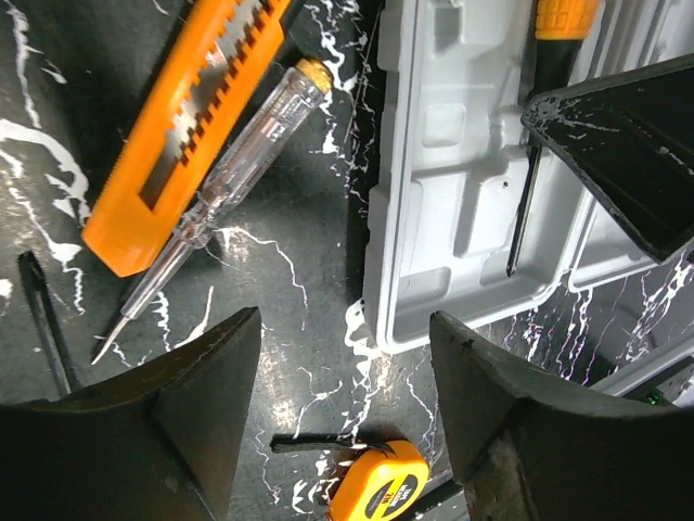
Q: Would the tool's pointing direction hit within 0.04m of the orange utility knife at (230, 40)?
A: no
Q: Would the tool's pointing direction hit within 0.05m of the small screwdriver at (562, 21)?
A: no
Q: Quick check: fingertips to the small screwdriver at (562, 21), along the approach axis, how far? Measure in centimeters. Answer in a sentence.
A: Ignoring sideways offset, the small screwdriver at (562, 21) is ahead of the fingertips along the tool axis by 9.1cm.
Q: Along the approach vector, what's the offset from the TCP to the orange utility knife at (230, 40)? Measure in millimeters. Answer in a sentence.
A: The remaining forward travel before the fingers are even with the orange utility knife at (230, 40) is 44mm.
